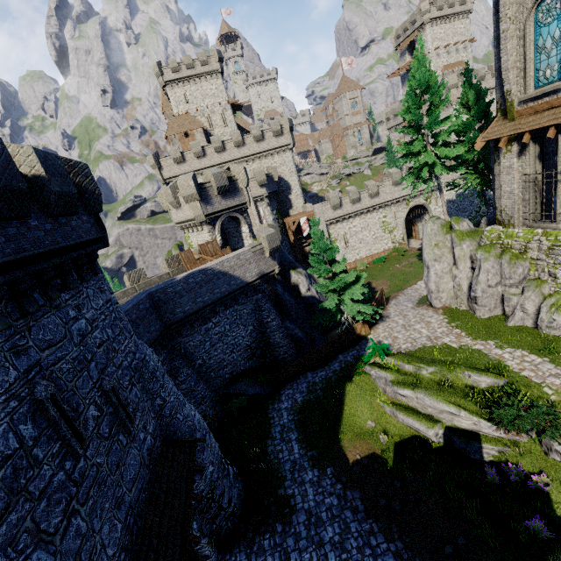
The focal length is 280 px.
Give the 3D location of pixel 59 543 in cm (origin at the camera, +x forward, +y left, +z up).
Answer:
(558, 440, -524)

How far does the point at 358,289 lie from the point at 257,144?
30494 mm

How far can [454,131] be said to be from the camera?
2134 centimetres

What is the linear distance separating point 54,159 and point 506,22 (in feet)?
71.0

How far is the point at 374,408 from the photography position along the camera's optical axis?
16.7 m

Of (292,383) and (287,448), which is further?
(292,383)

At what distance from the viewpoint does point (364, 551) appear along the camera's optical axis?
36.6ft

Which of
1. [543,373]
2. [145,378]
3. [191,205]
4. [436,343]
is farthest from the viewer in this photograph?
[191,205]

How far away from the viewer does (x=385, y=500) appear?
41.6 feet

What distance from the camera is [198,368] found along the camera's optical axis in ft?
67.6

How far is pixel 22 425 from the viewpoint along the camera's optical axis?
18.6 feet

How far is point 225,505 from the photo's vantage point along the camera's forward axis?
13359 millimetres

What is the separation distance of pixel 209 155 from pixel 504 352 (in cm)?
4072

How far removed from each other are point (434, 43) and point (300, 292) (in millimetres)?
63398

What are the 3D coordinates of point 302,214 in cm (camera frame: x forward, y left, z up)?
(4234, -337, 999)

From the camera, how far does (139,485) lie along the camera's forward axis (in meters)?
8.82

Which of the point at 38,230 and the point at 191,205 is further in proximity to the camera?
the point at 191,205

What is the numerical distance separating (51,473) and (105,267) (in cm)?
8070

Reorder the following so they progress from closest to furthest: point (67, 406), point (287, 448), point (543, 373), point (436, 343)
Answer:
1. point (67, 406)
2. point (543, 373)
3. point (287, 448)
4. point (436, 343)

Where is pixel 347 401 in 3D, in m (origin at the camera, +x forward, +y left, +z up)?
(17.89, -4.28, -7.69)

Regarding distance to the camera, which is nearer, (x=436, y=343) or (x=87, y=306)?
(x=87, y=306)

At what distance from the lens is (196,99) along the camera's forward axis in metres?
49.5

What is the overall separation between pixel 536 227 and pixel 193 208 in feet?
78.4
